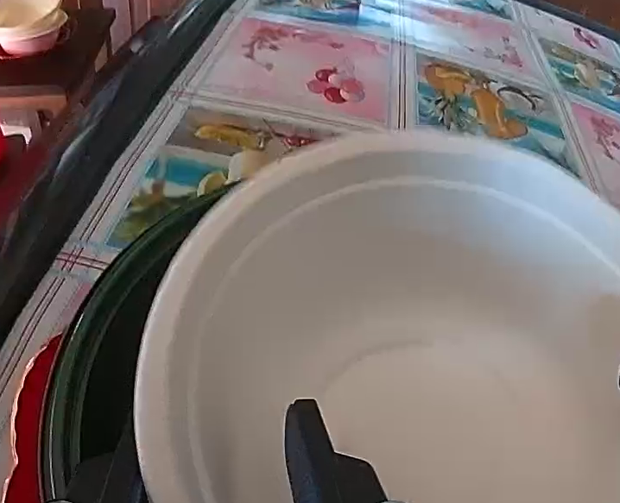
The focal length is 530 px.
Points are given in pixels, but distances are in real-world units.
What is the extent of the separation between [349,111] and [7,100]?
73.0cm

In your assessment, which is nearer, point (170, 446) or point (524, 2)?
point (170, 446)

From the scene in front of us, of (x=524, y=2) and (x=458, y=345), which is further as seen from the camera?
(x=524, y=2)

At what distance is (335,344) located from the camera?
15.5 centimetres

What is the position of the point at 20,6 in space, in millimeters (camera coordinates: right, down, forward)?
(-523, -480, 823)

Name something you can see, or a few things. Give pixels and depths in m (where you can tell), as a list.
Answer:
- dark green plate [98,330]: 0.127 m
- red plate [33,406]
- large white plate [434,348]: 0.168 m

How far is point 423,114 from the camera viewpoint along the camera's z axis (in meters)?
0.36

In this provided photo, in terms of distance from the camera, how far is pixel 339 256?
6.05 inches

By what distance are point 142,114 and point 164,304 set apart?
0.24 m

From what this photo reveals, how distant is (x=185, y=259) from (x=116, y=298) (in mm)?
32

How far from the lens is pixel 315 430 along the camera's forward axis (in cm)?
10.5

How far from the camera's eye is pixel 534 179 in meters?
0.15

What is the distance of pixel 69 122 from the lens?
292mm

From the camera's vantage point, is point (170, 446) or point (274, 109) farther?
point (274, 109)

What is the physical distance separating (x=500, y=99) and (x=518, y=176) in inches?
10.77

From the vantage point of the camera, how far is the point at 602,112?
0.43 metres

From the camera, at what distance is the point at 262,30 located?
1.348ft

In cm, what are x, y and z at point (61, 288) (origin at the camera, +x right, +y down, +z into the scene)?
(-10.7, 1.5, 21.4)
